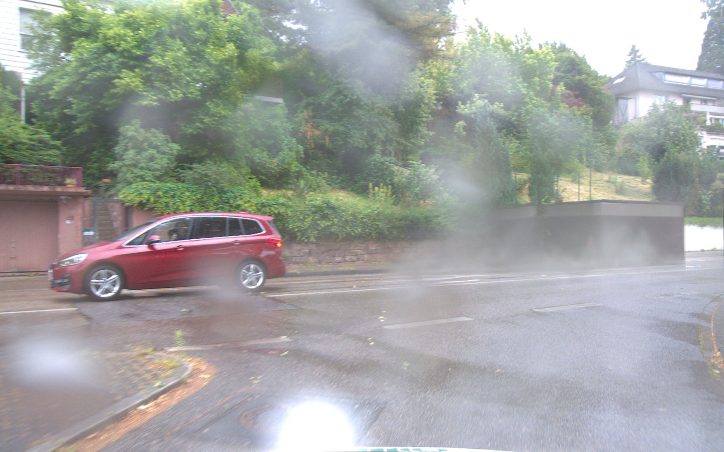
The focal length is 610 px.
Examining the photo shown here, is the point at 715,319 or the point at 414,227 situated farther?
the point at 414,227

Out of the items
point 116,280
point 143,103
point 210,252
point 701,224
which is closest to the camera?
point 116,280

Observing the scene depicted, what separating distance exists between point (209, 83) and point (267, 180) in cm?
509

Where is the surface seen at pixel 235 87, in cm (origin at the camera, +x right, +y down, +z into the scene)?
(-465, -452, 2131)

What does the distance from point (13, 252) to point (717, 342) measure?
17.3 meters

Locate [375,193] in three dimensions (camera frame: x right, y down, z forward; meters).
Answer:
(0.34, -1.25, 27.23)

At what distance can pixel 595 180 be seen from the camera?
148ft

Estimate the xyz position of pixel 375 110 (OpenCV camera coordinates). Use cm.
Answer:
(36, -490, 2786)

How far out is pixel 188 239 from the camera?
11.9 m

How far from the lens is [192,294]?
11932 mm

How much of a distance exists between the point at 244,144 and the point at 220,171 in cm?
423

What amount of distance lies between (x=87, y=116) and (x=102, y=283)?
11.9m

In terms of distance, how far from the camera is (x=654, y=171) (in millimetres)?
34528

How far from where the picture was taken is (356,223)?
22283mm

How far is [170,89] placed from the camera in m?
20.4

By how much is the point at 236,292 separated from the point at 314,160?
14.9 m

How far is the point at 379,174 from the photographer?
27160 millimetres

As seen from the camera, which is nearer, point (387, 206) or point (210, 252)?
point (210, 252)

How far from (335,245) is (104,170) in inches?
355

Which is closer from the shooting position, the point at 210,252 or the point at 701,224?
the point at 210,252

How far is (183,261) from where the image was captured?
11.7 meters

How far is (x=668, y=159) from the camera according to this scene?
111 feet

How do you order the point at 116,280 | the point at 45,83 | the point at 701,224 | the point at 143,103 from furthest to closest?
the point at 701,224
the point at 45,83
the point at 143,103
the point at 116,280
